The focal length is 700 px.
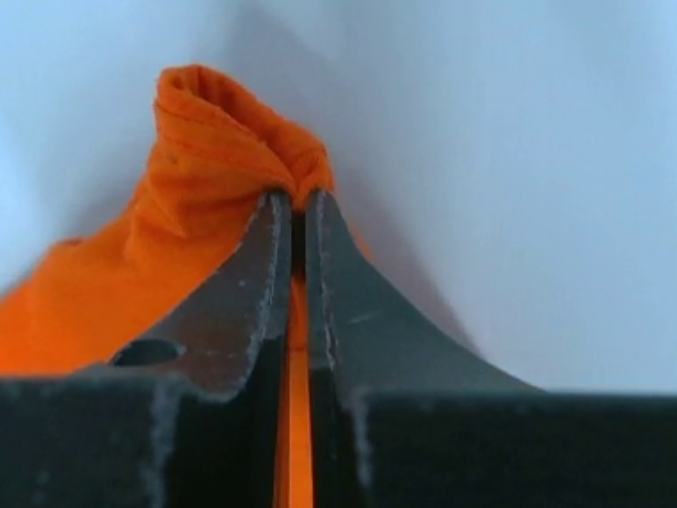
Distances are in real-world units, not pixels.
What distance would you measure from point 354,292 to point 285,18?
0.13 meters

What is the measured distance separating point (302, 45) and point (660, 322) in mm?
131

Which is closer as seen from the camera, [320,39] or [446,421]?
[446,421]

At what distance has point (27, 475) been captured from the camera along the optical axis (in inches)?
1.37

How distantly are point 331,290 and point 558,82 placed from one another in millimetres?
129

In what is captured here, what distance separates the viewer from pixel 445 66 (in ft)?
0.66

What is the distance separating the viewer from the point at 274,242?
126 mm

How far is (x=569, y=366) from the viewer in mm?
209

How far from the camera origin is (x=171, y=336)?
0.08 m

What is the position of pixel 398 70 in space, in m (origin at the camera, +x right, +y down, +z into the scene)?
(0.017, -0.055, 0.202)

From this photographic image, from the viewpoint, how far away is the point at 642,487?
3.7cm

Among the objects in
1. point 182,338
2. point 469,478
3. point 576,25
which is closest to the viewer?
point 469,478

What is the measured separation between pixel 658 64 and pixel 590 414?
184 mm

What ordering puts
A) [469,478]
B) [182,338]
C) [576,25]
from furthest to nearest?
[576,25], [182,338], [469,478]

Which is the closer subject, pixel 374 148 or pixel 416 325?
pixel 416 325

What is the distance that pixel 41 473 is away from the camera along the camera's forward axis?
0.04m

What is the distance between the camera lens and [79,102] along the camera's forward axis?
20.6 cm

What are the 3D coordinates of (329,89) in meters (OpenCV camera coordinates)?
(-0.003, -0.050, 0.203)

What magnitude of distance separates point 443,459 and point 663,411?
12mm

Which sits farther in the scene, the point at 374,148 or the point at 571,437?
the point at 374,148

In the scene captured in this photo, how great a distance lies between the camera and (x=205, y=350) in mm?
77

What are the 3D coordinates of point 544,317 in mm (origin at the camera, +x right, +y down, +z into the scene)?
(60, 17, 208)

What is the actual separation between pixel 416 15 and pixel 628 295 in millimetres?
102
